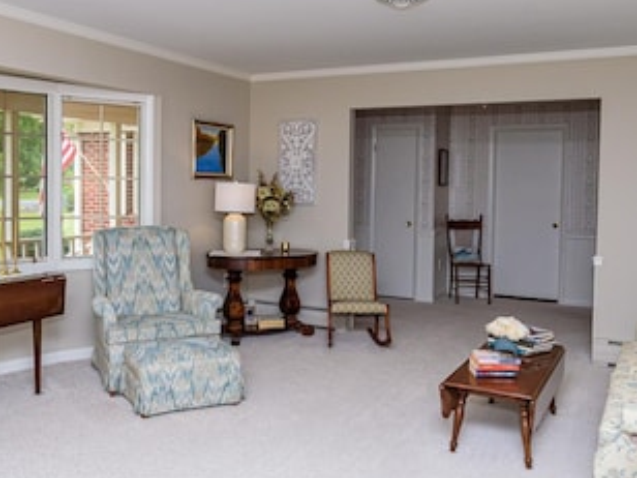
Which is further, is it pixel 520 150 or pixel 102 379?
pixel 520 150

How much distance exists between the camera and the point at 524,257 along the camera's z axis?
26.2ft

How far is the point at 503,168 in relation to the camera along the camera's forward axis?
8005mm

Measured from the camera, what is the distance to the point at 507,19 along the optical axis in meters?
4.19

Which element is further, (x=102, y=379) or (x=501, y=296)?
(x=501, y=296)

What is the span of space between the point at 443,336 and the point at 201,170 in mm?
2516

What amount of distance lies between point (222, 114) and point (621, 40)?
3.22 meters

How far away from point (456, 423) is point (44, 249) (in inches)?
120

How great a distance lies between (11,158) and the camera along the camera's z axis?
183 inches

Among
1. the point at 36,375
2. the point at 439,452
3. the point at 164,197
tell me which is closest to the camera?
the point at 439,452

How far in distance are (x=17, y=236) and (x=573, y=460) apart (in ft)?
12.1

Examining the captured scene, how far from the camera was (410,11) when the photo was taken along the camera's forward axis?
401 centimetres

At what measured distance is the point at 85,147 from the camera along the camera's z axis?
510 cm

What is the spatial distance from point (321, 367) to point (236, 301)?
3.44 feet

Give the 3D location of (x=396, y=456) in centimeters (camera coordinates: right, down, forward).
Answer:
(37, 104, 343)

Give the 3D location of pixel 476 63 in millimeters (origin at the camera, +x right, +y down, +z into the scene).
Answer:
(1247, -1398, 5502)

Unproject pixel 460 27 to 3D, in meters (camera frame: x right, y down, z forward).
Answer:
(0.90, -1.35, 4.41)

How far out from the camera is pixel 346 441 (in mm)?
3599

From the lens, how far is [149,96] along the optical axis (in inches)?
208

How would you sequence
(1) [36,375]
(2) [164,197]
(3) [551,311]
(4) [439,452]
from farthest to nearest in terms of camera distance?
(3) [551,311], (2) [164,197], (1) [36,375], (4) [439,452]

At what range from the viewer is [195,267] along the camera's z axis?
5902 millimetres

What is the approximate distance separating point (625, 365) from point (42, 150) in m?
3.93

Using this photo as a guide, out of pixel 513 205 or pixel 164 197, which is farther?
pixel 513 205
